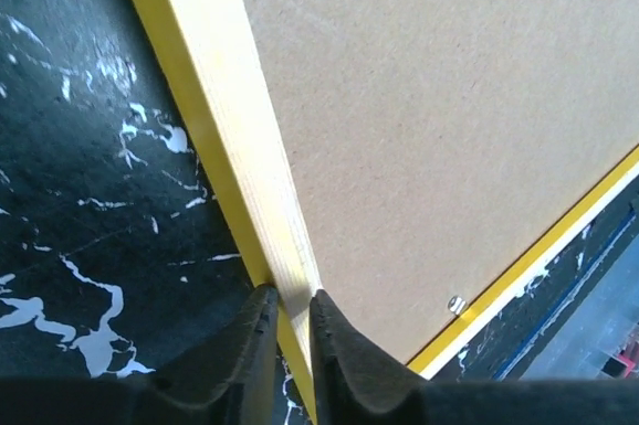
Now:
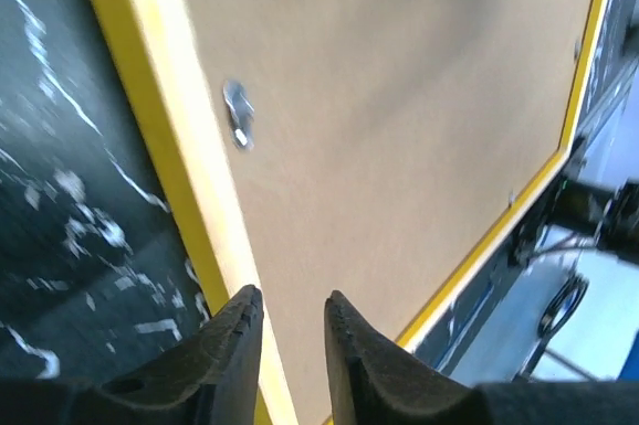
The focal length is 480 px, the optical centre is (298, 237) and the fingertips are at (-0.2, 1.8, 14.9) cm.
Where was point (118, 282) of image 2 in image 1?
[187, 200]
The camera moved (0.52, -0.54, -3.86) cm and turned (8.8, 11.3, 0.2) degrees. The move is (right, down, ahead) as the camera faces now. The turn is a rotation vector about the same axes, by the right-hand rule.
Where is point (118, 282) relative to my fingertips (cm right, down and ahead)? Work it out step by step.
Same point in image 1: (187, 200)
Lens distortion: small
Corrected for the turn = (187, 200) rotated by (-8.8, -11.3, -0.2) degrees = (81, 275)
Parallax in x = 81 - 118 = -37 px
Pixels from centre = 81 - 298 = -217 px
Depth = (focal length * move right - pixels from centre * move ahead) / parallax = (480 * 0.52 - (-217) * (-3.86)) / (-37) = (249.6 - 837.62) / (-37) = -588.02 / (-37) = 15.9 cm
Right of the camera = (x - centre x) * depth / focal length = (118 - 298) * 15.9 / 480 = -6.0 cm
Down from the camera = (y - centre y) * depth / focal length = (282 - 237) * 15.9 / 480 = 1.5 cm
From the fingertips = (right, down, depth) - fingertips = (-6.0, 1.5, 15.9) - (-0.2, 1.8, 14.9) = (-5.8, -0.3, 1.0) cm
Between the fingers? no
